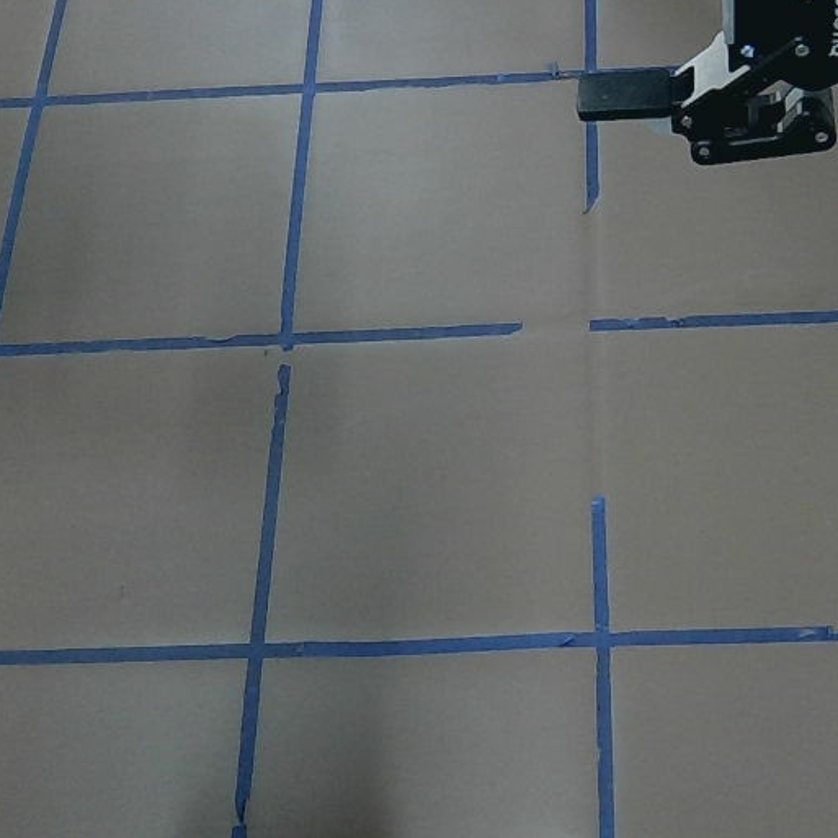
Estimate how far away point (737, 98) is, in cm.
44.2
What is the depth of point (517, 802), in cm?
74.4
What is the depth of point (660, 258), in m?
0.90
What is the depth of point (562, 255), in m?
0.91
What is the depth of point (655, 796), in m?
0.74
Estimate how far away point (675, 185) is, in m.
0.94
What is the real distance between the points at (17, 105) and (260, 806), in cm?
63.7
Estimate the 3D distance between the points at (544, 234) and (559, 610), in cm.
30.1
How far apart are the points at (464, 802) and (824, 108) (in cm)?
51.7
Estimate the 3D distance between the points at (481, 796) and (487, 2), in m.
0.66
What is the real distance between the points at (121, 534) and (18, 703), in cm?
12.9
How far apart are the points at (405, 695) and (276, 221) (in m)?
0.40
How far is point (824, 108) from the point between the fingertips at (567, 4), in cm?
11.2
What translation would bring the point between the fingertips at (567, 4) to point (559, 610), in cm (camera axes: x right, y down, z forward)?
-0.7, 31.4, 36.5
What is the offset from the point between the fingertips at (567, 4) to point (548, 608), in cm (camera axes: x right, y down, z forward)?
-1.5, 31.3, 36.5
